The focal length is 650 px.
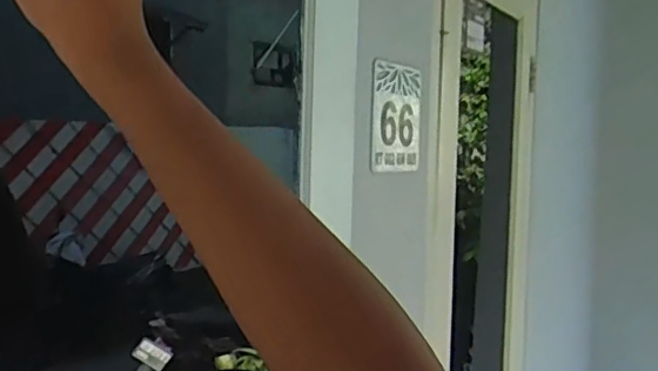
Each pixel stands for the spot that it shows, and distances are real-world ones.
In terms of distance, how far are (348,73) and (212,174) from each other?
0.426 metres

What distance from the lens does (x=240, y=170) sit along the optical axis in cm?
35.1

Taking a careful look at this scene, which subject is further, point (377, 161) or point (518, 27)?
point (518, 27)

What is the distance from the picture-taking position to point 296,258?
357 millimetres

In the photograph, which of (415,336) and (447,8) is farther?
(447,8)

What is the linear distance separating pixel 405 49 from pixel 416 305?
403 mm

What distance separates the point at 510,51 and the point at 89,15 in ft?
4.158

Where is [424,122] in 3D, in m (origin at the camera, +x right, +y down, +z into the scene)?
(0.148, -0.097, 1.010)

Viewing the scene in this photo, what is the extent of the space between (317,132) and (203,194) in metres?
0.458

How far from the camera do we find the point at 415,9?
1.019m

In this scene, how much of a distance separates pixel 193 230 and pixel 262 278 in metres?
0.048

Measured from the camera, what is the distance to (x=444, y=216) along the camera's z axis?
1074 mm

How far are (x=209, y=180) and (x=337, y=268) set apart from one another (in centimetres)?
8.6

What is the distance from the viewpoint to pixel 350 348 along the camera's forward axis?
13.84 inches

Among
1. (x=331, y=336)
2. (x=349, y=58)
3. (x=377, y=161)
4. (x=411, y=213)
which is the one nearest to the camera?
(x=331, y=336)

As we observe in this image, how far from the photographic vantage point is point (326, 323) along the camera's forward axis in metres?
0.353

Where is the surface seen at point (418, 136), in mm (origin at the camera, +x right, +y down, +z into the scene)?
(136, -74, 988)

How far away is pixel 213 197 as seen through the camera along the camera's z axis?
14.00 inches

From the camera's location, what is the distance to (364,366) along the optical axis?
1.154 ft

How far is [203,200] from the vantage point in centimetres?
35.8

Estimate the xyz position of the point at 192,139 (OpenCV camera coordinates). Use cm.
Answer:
(-7.3, -2.5, 35.0)

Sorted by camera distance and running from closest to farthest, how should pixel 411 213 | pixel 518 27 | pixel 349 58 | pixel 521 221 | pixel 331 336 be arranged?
pixel 331 336 < pixel 349 58 < pixel 411 213 < pixel 518 27 < pixel 521 221

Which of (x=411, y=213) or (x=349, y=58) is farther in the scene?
(x=411, y=213)
